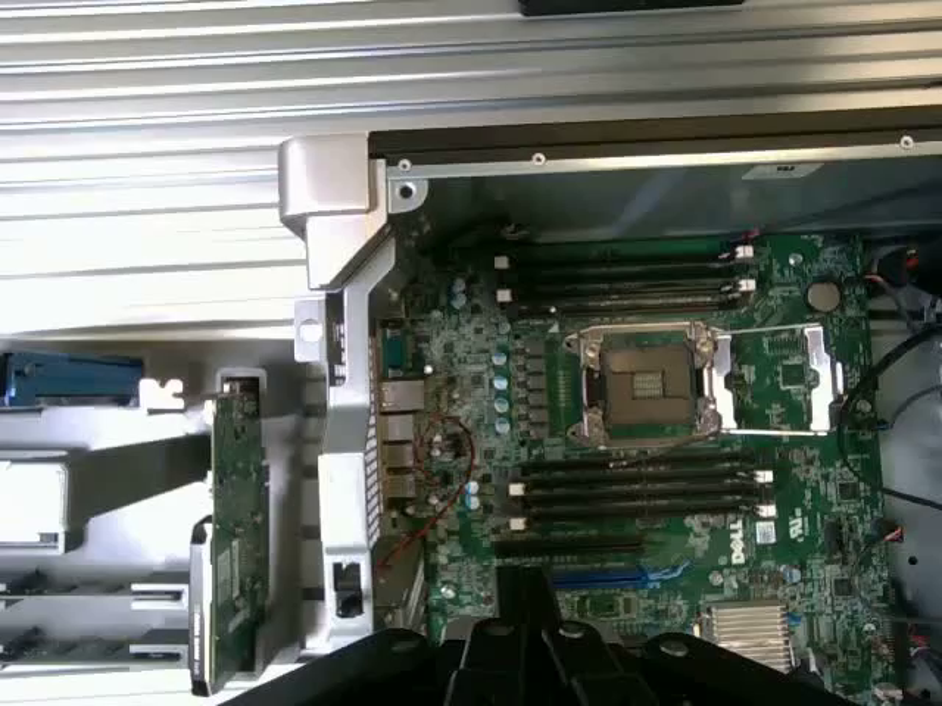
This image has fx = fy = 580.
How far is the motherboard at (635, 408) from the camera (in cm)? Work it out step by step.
True size ≈ 25.0 cm
Edge pixels: (635, 240), (635, 643)
Apparent size = 643 - 240 = 403 px
Depth = focal length · true size / apparent size = 580 · 25.0 / 403 = 36.0 cm
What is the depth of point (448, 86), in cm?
39.0
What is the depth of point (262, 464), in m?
0.350
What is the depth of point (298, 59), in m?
0.394
